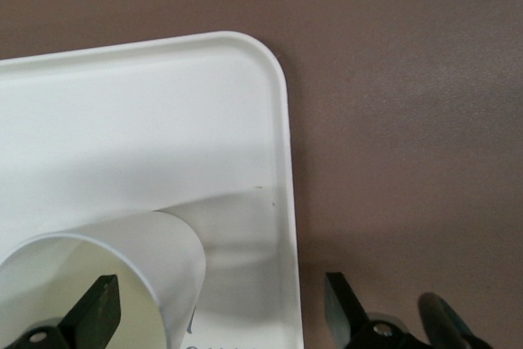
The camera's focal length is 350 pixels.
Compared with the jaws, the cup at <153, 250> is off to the left.
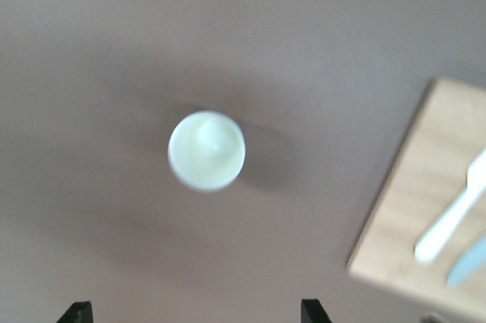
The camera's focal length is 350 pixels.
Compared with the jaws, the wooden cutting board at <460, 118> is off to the right.
